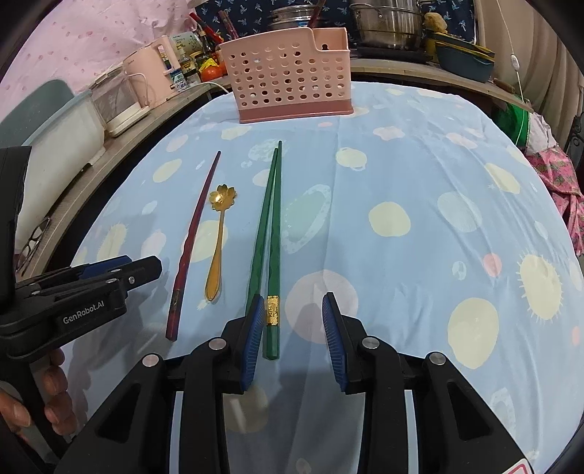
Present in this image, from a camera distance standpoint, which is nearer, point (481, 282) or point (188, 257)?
point (481, 282)

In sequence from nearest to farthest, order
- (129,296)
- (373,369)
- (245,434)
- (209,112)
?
(373,369), (245,434), (129,296), (209,112)

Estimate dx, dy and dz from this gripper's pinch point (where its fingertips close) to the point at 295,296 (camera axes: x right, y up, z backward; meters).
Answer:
(0.000, 0.003, -0.014)

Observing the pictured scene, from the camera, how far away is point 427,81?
0.436 meters

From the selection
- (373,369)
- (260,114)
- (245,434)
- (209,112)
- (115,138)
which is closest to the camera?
(373,369)

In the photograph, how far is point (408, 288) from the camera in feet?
0.429

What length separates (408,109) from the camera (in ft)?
0.947

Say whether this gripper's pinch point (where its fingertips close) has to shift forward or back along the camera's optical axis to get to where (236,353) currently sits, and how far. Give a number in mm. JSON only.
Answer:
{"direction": "back", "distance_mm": 55}

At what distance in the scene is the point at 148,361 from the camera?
0.061m

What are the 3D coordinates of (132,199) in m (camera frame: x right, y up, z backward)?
(-0.231, 0.065, -0.260)

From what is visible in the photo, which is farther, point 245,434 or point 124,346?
point 124,346

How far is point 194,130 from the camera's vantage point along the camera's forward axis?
1.141 ft

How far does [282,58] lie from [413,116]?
212 mm

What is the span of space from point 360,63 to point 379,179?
582 mm

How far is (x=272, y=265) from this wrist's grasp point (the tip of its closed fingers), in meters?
0.040

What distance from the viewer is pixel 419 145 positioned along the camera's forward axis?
218mm

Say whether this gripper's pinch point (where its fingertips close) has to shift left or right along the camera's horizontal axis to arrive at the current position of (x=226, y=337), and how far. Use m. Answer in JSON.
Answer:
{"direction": "left", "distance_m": 0.028}

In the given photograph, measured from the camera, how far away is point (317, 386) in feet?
0.352

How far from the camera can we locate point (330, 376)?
0.109 m

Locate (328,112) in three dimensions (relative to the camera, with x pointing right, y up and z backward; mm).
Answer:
(53, 202, -299)

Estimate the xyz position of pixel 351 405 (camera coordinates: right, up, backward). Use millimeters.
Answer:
(31, -87, -97)

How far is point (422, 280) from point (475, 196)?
0.116 m

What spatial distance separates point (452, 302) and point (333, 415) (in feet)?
0.332

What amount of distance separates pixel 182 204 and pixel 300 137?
6.36 inches

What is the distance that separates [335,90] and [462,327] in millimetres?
327

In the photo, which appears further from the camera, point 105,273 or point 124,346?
point 124,346

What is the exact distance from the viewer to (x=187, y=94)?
502 millimetres
